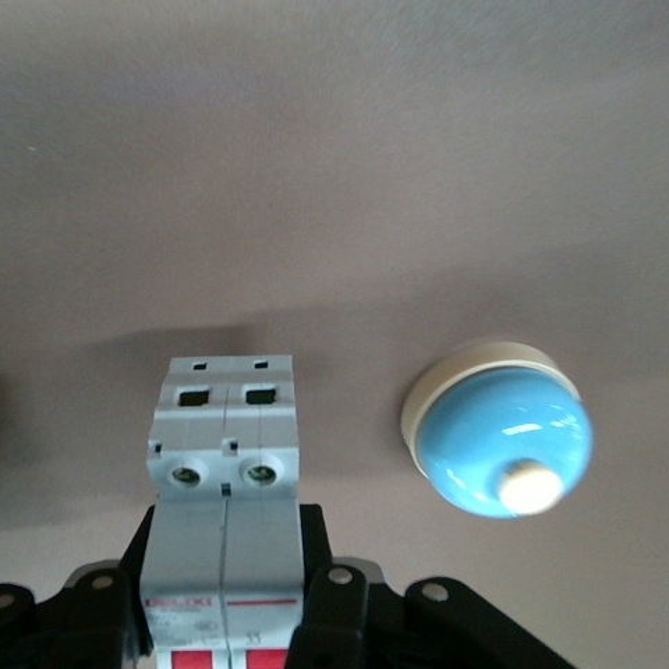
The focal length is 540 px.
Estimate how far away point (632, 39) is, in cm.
14.8
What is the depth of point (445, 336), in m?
0.193
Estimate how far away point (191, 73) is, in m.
0.149
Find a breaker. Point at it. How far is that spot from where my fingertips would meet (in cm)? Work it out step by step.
Where the fingertips would meet: pixel (233, 533), depth ≈ 16.4 cm
Breaker: pixel (220, 584), depth ≈ 11.6 cm
Forward = object depth - fingertip depth = 11.6 - 16.4 = -4.8 cm
Right of the fingertips ≈ 0.0 cm
Down from the fingertips ≈ -0.6 cm
Straight-line distance = √(forward² + right² + down²) = √((-4.8)² + 0.0² + (-0.6)²) = 4.8 cm
